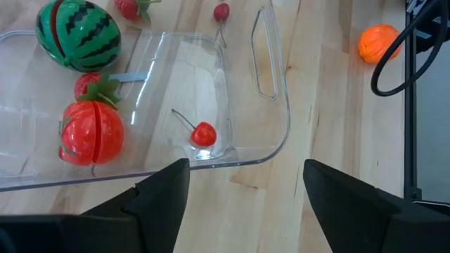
- Fingers up or down in cam image for the strawberry at (90, 86): up
- range to the cherry at (202, 133) from gripper tips: 12 centimeters
- estimated depth of the round red fruit at (93, 133): 17 centimeters
- fingertip-to-striped melon at (79, 34) distance: 17 centimeters
- the round red fruit at (93, 133) horizontal side vs hand: left
- TCP advance needed to reach the strawberry at (90, 86): 10 centimeters
